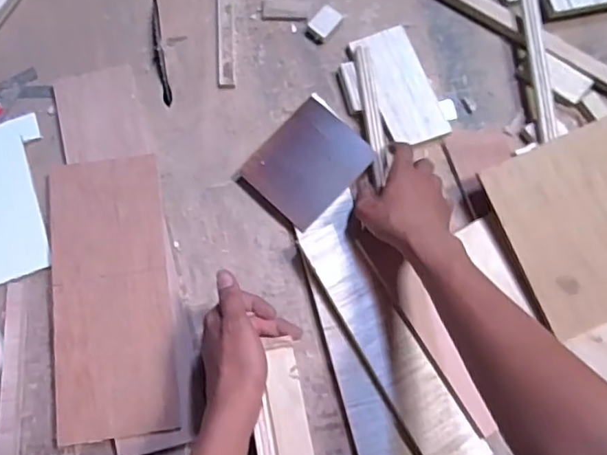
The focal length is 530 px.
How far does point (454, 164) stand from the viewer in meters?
0.673

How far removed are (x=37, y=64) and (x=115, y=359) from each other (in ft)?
1.317

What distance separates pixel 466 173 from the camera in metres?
0.668

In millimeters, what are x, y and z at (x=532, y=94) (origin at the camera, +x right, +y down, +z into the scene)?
(283, -167, 687)

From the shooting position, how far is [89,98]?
2.105 feet

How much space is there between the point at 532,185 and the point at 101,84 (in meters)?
0.532

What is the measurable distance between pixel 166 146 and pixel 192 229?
0.114m

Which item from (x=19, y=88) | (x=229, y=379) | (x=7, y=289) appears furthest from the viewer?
(x=19, y=88)

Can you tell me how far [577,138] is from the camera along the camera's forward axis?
2.069ft

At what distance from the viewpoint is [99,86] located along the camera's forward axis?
646mm

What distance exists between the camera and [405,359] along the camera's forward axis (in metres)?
0.595

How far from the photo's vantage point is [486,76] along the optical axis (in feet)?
2.322

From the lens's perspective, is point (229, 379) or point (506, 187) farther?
point (506, 187)

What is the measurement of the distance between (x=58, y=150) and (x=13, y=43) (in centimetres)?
17.5

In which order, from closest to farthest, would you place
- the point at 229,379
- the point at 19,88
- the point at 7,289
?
the point at 229,379
the point at 7,289
the point at 19,88

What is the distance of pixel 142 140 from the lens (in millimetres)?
648

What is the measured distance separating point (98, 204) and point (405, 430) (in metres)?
0.421

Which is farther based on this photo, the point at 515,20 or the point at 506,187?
the point at 515,20

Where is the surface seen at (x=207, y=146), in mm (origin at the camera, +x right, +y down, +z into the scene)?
(-122, -104, 662)

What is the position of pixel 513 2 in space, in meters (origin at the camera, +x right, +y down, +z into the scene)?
(0.274, -0.297, 0.712)

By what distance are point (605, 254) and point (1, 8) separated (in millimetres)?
810

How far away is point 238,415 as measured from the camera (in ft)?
1.445

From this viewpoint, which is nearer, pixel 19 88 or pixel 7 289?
pixel 7 289
